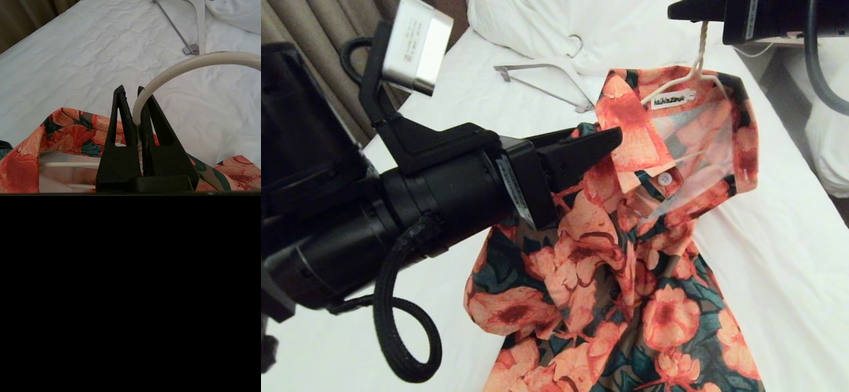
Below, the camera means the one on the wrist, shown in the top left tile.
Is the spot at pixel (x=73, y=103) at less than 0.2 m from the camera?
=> no
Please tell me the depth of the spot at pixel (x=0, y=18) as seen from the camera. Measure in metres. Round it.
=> I'd say 1.19 m.
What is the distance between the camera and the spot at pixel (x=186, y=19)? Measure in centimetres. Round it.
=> I'd say 71 cm.
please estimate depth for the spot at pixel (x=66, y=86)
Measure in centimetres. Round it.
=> About 58 cm.
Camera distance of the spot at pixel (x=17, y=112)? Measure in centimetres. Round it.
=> Roughly 53 cm from the viewpoint.
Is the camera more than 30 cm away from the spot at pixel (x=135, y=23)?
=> yes
